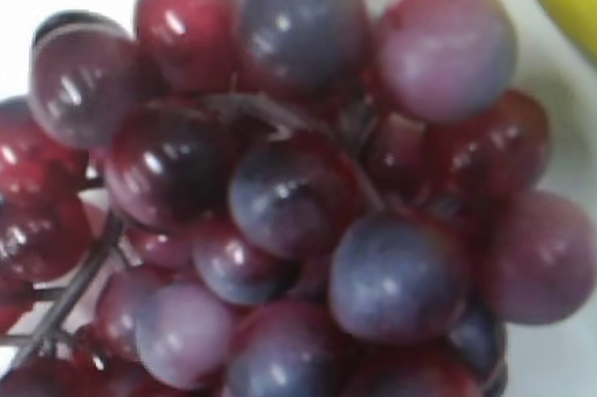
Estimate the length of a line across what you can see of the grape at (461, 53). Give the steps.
Real size: about 1.9 cm
Opposite edges: (377, 53), (516, 53)
Size in the image = 516 - 377 = 139 px
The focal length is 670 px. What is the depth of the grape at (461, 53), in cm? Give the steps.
Distance from the camera = focal length * real size / size in the image = 670 * 1.9 / 139 = 9.2 cm
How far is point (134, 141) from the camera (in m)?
0.096
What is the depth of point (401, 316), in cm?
8.3
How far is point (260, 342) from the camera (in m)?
0.091
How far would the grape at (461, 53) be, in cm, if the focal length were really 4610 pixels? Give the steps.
Distance from the camera = focal length * real size / size in the image = 4610 * 1.9 / 139 = 63.0 cm
